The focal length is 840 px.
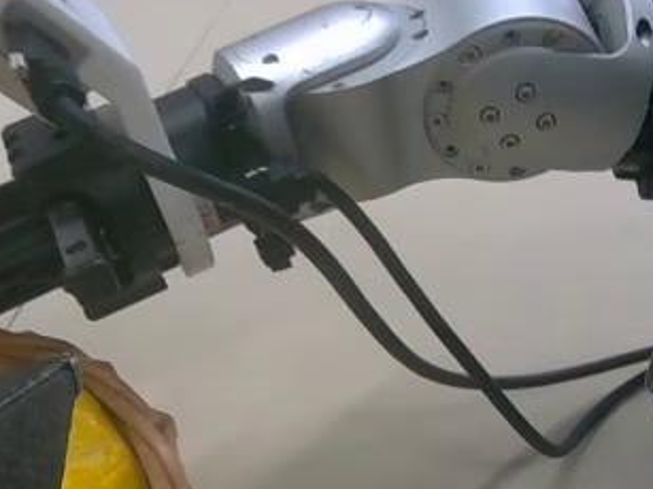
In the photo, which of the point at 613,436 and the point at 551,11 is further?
the point at 613,436

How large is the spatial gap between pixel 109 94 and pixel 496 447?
8.35 inches

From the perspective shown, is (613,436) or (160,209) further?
(613,436)

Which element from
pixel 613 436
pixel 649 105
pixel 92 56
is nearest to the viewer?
pixel 92 56

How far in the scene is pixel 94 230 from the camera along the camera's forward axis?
24.1 centimetres

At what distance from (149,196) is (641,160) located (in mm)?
157

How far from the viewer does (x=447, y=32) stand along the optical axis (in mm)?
250

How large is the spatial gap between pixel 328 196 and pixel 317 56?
4.2cm

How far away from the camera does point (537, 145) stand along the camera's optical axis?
26.9 cm

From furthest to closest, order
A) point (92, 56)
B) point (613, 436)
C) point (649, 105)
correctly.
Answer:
point (613, 436)
point (649, 105)
point (92, 56)

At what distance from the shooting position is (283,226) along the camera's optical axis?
0.765 ft

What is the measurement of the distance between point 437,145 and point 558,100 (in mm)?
37

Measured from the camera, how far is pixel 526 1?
0.816 feet

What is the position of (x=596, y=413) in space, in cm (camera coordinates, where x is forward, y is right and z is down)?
(34.6, 11.0, 7.0)

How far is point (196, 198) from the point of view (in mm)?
245

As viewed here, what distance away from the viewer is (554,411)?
350mm

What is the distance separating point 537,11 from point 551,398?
0.572ft

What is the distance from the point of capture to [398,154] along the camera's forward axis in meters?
0.266

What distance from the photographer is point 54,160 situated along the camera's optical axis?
23.5cm

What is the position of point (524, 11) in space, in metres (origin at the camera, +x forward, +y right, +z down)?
(0.244, 0.055, -0.065)

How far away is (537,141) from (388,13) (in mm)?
60

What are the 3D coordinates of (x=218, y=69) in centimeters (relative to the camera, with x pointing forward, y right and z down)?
(26.7, -3.4, -5.4)
